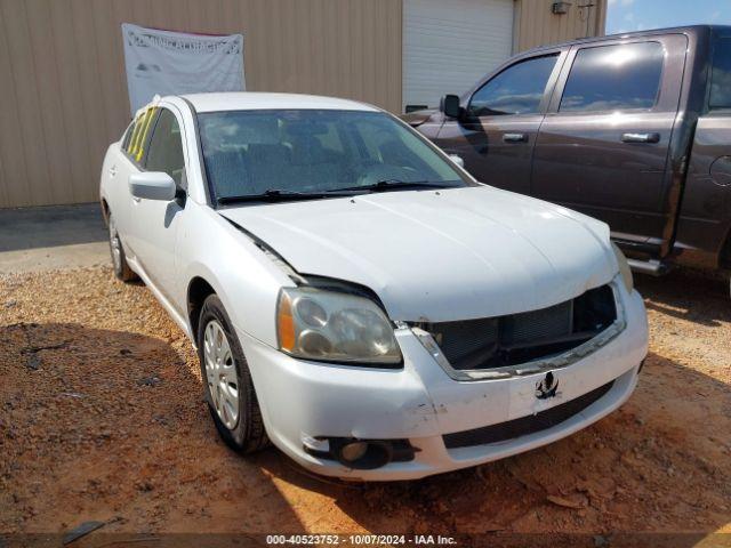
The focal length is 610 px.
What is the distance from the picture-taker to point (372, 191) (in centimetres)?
312

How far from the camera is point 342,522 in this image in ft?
7.28

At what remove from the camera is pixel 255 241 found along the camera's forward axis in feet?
7.88

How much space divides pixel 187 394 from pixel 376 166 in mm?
1580

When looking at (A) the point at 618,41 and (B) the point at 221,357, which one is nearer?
(B) the point at 221,357

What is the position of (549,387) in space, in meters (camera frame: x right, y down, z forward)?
(0.64, 0.39, 2.13)

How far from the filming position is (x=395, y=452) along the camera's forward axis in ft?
6.61

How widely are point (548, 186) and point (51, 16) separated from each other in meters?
6.71

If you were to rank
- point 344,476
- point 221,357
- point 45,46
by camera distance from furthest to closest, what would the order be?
point 45,46
point 221,357
point 344,476

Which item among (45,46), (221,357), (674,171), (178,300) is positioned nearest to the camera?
(221,357)

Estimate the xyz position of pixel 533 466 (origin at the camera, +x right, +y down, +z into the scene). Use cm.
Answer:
(70, 80, 254)

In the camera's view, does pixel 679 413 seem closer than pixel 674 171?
Yes

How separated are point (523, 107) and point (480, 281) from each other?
3438mm

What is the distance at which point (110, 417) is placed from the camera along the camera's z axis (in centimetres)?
293

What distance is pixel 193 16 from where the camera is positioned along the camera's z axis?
862 centimetres

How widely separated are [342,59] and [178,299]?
749cm

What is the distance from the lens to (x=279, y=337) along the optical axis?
6.81 feet

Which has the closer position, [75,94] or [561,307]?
[561,307]

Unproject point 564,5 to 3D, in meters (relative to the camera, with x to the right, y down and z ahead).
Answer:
(3.90, -5.26, 11.97)

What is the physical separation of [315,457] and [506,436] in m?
0.67

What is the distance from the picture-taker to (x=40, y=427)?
2834 millimetres

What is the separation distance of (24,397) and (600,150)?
3969 millimetres

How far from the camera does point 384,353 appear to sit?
202cm
